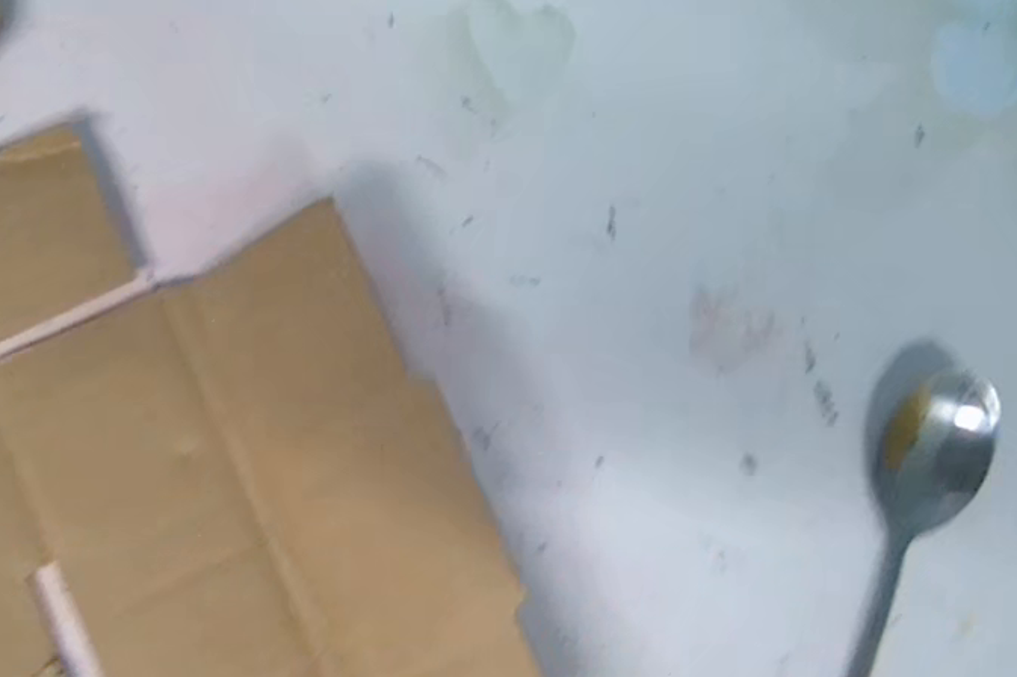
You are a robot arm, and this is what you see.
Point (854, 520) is 0.0 cm above the tabletop.
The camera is 27.3 cm above the tabletop.
